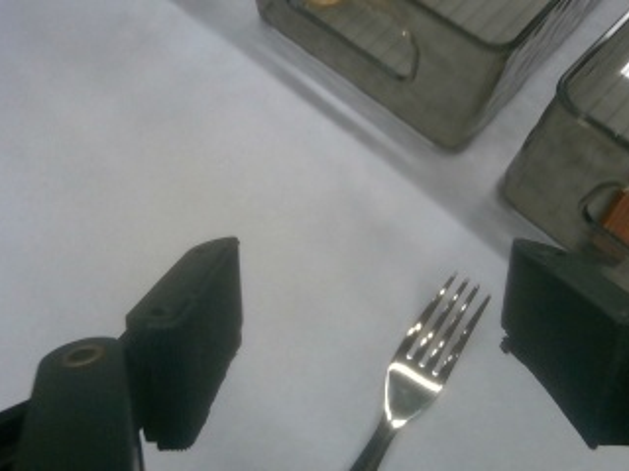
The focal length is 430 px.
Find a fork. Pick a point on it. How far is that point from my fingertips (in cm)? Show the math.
Where the fingertips would meet: pixel (367, 268), depth ≈ 11.2 cm
Fork: pixel (425, 358), depth ≈ 18.8 cm
Forward = object depth - fingertip depth = 18.8 - 11.2 = 7.6 cm
Right of the fingertips ≈ 3.2 cm
Down from the fingertips ≈ 4.5 cm
Straight-line distance = √(forward² + right² + down²) = √(7.6² + 3.2² + 4.5²) = 9.4 cm
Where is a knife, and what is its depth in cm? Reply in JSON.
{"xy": [628, 210], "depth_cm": 19.3}
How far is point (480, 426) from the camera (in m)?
0.178
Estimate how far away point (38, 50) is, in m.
0.255
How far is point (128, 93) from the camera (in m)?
0.242
